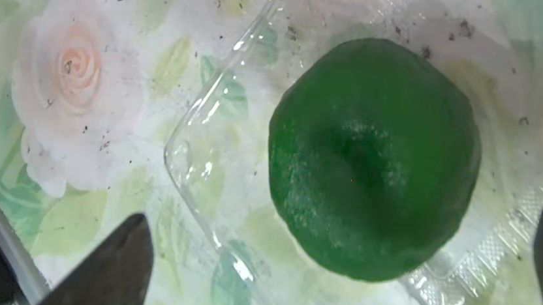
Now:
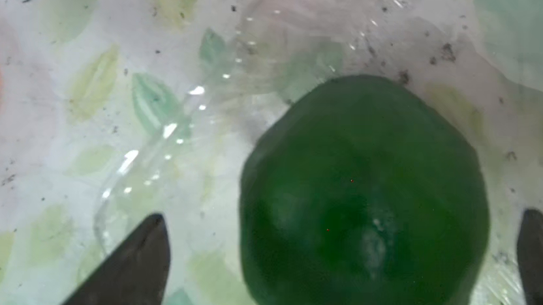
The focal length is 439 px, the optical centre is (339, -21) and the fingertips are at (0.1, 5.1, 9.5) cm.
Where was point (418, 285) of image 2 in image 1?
[417, 199]
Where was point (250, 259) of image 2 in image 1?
[278, 189]
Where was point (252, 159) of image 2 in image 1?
[276, 112]
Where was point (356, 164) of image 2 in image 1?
[359, 109]
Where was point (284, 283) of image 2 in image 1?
[306, 204]
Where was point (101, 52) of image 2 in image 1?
[177, 39]
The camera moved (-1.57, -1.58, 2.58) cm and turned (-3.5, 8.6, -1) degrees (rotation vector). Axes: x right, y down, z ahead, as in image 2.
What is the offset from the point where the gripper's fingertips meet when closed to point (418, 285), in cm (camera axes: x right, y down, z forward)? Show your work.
In image 1: (417, 199)
Lens distortion: small
With the camera's turn undone = (417, 199) rotated by (3.5, -8.6, 1) degrees = (346, 164)
Shift in y = 164 - 285 = -121 px
Pixels from centre = 164 - (-21) = 185 px
Depth = (focal length * move down - pixels from centre * move ahead) / shift = (439 * (-1.58) - 185 * 2.58) / (-121) = (-693.62 - 477.3) / (-121) = -1170.92 / (-121) = 9.7 cm
Right of the camera ≈ 1.7 cm
Down from the camera ≈ 6.3 cm
From the fingertips = (right, down, depth) - fingertips = (1.7, 6.3, 9.7) - (0.1, 5.1, 9.5) = (1.6, 1.2, 0.2) cm
Between the fingers? maybe
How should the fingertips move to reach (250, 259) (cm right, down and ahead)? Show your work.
In image 1: (278, 189)
Lens distortion: small
With the camera's turn undone = (278, 189) rotated by (3.5, -8.6, 1) degrees = (208, 162)
Shift in y = 162 - 259 = -97 px
Pixels from centre = 162 - (-21) = 183 px
Depth = (focal length * move down - pixels from centre * move ahead) / shift = (439 * (-1.58) - 183 * 2.58) / (-97) = (-693.62 - 472.14) / (-97) = -1165.76 / (-97) = 12.0 cm
Right of the camera ≈ -2.5 cm
Down from the camera ≈ 7.1 cm
From the fingertips = (right, down, depth) - fingertips = (-2.5, 7.1, 12.0) - (0.1, 5.1, 9.5) = (-2.6, 2.0, 2.5) cm
Between the fingers? no
